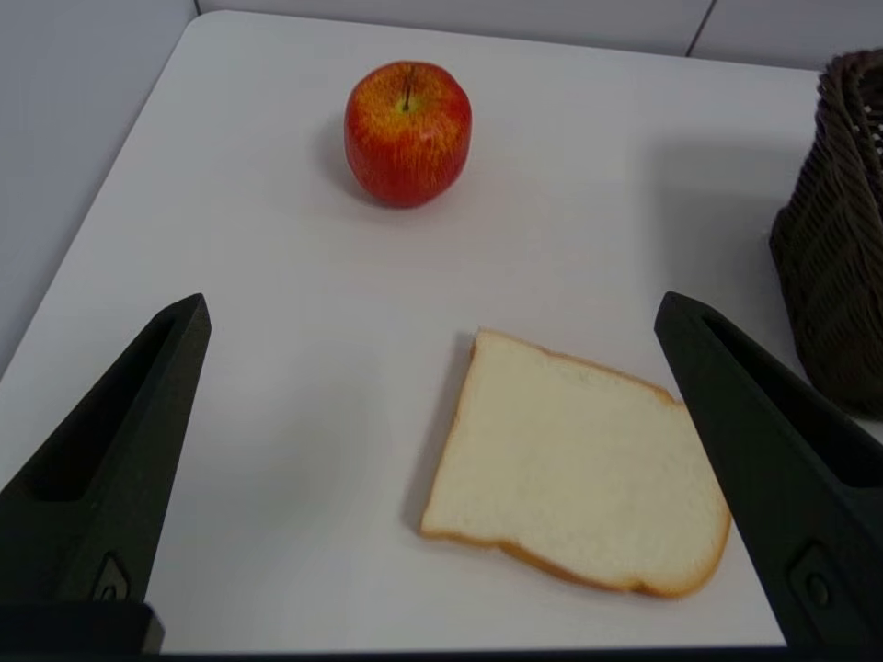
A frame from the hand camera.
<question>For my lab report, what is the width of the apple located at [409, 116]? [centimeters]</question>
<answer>Approximately 7.2 centimeters</answer>
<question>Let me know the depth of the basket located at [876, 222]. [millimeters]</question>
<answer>Approximately 250 millimeters</answer>
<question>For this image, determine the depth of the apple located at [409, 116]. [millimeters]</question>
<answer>Approximately 329 millimeters</answer>
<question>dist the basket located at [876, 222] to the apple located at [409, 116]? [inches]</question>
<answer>Approximately 8.8 inches</answer>
